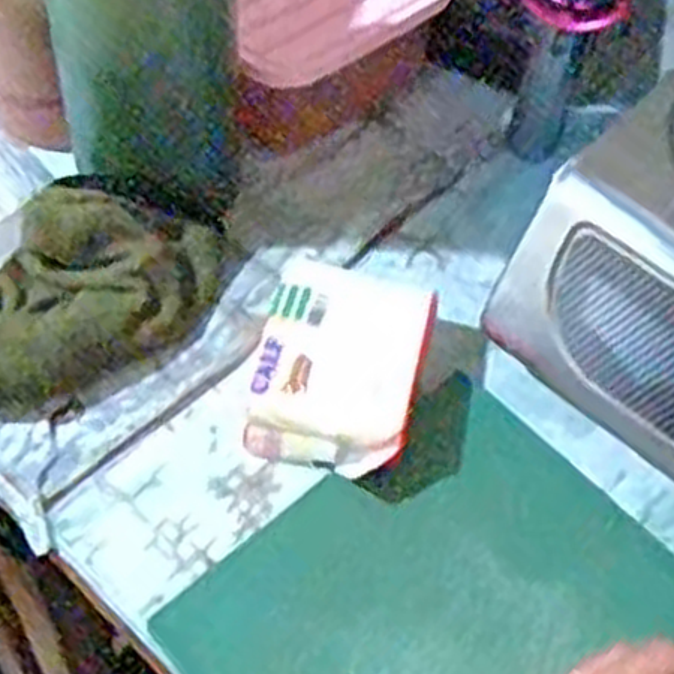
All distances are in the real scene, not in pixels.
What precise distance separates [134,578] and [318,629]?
0.080 m

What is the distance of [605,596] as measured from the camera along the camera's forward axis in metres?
0.490

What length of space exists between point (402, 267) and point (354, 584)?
17.6 cm

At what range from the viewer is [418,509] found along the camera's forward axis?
19.86 inches

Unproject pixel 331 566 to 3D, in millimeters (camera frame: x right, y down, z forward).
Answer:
(-2, 96, 488)

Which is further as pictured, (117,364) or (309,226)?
(309,226)

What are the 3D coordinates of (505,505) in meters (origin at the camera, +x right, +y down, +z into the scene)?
(0.074, 0.073, 0.508)

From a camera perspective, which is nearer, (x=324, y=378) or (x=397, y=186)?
(x=324, y=378)

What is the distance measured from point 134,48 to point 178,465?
0.624 ft

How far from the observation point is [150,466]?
20.33 inches

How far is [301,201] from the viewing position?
0.609 m

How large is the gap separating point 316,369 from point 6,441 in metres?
0.143

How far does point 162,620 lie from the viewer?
472 millimetres

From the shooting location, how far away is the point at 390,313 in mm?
530

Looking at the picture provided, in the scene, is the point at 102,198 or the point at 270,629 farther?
the point at 102,198

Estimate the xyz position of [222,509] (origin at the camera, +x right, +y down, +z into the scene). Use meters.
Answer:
(-0.050, 0.075, 0.505)

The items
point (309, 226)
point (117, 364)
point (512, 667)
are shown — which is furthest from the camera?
point (309, 226)

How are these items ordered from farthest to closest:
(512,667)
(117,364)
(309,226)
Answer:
(309,226) → (117,364) → (512,667)

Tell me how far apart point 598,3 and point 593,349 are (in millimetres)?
176

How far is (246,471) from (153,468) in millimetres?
42

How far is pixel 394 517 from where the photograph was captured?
50.2 centimetres

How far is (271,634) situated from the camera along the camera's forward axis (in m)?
0.472

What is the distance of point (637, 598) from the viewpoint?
1.611 ft
